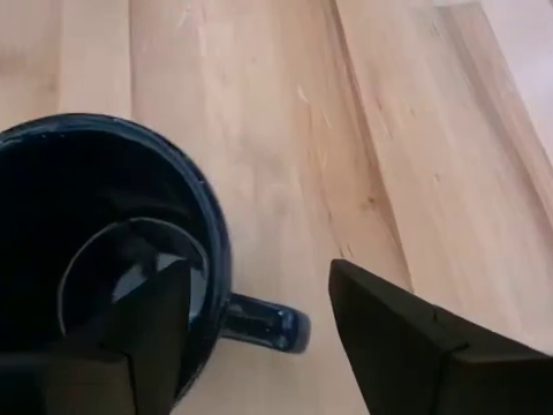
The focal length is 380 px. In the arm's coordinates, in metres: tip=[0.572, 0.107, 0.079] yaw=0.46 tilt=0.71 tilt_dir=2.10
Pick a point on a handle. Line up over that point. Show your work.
Handle: pixel (262, 323)
Spot straight below the gripper: (264, 303)
Gap right in the image ≈ -0.002 m
Gap up in the image ≈ -0.013 m
Image right, in the arm's axes = (cos(yaw), sin(yaw)) = (cos(0.46), sin(0.46)) = (0.896, 0.444)
Image up, in the arm's axes = (-sin(yaw), cos(yaw)) = (-0.444, 0.896)
Move = gap right × image right + gap up × image up = -0.002 × (0.896, 0.444) + (-0.013) × (-0.444, 0.896) = (0.004, -0.013) m
Target = tip + move = (0.572, 0.107) + (0.004, -0.013) = (0.576, 0.094) m
Length of the move = √(0.004² + (-0.013)²) = 0.014 m
Lined up already (within 0.02 m)? 0.014 < 0.02, so yes
